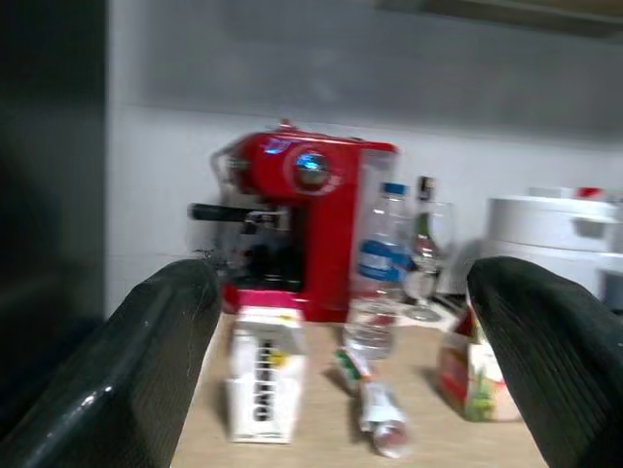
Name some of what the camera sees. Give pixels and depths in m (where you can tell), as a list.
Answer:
- white carton (261,387): 0.308 m
- red coffee machine (302,223)

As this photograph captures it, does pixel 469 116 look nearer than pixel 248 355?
No

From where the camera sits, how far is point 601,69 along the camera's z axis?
2.872 ft

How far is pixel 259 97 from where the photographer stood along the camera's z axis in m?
0.817

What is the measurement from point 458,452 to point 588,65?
0.922m

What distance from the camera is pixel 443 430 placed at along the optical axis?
1.126 ft

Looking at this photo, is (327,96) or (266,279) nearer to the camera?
(266,279)

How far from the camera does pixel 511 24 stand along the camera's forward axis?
83.9 centimetres

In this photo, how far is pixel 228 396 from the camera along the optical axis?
1.203 feet

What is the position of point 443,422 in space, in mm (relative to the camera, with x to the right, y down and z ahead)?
(116, 170, 355)

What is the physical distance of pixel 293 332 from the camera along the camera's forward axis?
0.997 feet

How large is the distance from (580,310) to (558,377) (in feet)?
0.040

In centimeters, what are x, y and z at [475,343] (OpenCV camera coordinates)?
(15.0, 10.2, 36.7)

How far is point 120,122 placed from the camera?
2.507 feet

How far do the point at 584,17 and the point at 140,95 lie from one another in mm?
901

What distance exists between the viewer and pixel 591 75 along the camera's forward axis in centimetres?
87.4

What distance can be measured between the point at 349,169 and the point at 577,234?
14.37 inches

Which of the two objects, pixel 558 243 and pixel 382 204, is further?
pixel 558 243
